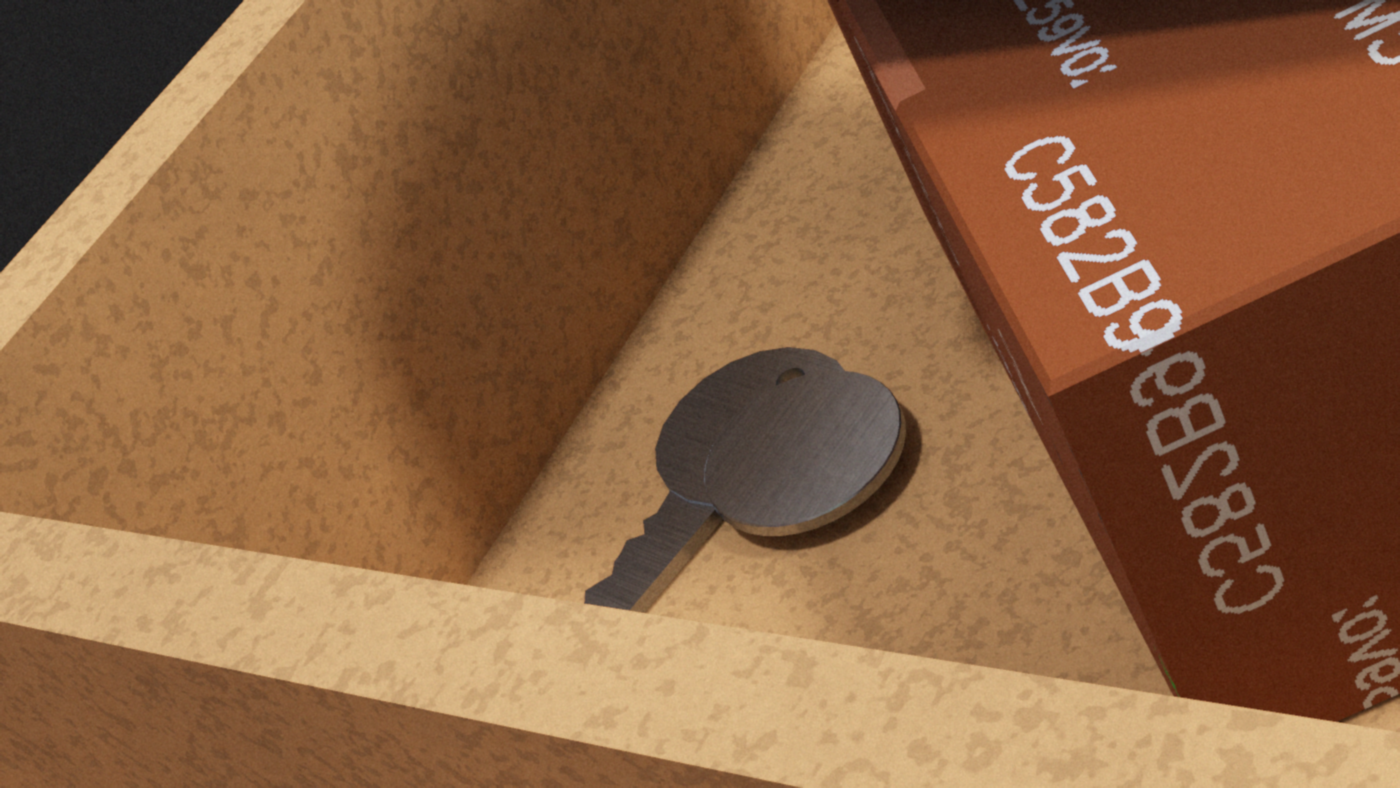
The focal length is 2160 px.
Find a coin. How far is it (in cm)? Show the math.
Location: (805, 453)
Edge pixels: (710, 500), (899, 406)
Apparent size = √((899 - 710)² + (500 - 406)²) = 211 px
Actual size ≈ 2.6 cm
Distance from the camera = focal length · actual size / apparent size = 2160 · 2.6 / 211 = 26.6 cm
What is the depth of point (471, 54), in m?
0.274
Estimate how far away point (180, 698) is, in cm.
18.0
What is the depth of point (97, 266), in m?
0.230
